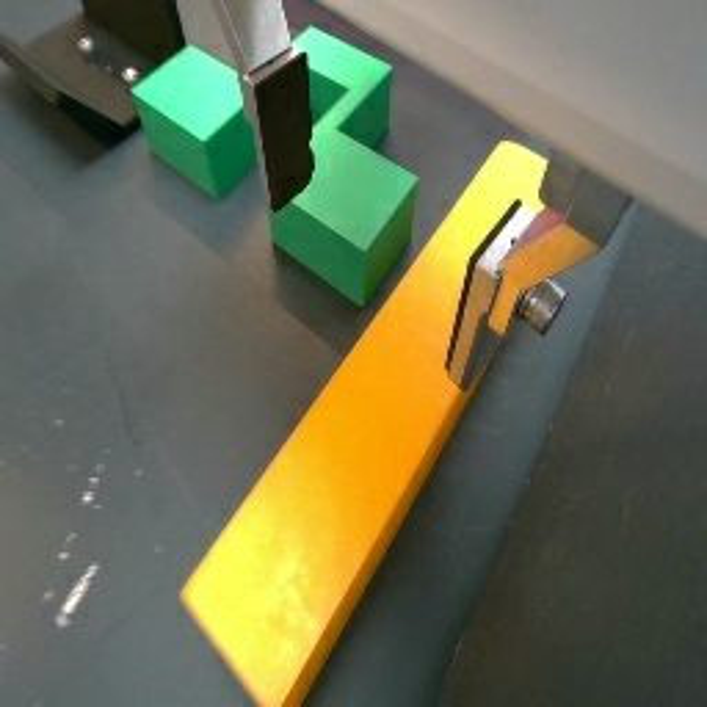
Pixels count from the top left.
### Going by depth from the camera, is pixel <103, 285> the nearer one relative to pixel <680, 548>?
No.

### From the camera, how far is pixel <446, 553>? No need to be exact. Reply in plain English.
Somewhere near 161 mm.

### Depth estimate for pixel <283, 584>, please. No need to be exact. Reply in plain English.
About 122 mm from the camera.

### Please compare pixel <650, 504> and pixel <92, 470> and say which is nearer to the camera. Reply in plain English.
Pixel <650, 504> is the nearer one.

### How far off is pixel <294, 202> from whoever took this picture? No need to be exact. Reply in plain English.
The depth is 199 mm.

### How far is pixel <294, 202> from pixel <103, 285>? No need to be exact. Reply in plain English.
About 105 mm, straight-line.

